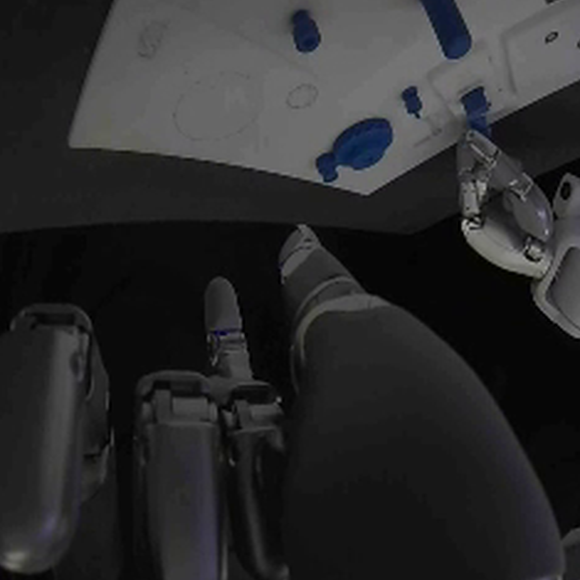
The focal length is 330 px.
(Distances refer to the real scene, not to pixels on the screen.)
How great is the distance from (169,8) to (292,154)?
7.22 inches

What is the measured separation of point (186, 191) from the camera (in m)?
0.313

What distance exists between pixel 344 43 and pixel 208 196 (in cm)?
20.1

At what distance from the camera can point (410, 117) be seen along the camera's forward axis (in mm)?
306

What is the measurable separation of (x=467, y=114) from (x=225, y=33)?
243 mm

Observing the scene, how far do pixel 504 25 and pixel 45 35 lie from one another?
296 millimetres

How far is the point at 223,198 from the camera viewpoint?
35.5 cm

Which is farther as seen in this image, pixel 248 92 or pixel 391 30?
pixel 248 92

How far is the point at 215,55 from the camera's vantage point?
17.7 cm

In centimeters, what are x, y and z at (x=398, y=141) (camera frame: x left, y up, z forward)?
(-12.0, 13.6, 35.2)

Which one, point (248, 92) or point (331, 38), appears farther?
point (248, 92)

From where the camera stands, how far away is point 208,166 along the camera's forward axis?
28.6cm

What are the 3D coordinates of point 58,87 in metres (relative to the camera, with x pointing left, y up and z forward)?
(0.131, 0.096, 0.153)

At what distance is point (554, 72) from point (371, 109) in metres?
0.202

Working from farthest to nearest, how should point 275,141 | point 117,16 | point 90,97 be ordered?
point 275,141
point 90,97
point 117,16

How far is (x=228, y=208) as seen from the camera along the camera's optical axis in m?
0.384

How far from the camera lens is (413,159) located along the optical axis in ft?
1.330

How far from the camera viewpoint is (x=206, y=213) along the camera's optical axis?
37.3 cm

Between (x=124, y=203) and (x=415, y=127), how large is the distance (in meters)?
0.297

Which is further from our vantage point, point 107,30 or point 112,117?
point 112,117

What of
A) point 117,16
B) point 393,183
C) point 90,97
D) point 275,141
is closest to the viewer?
point 117,16

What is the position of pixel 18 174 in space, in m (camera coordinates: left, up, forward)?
(0.194, 0.073, 0.189)

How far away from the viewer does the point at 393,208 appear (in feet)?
1.980
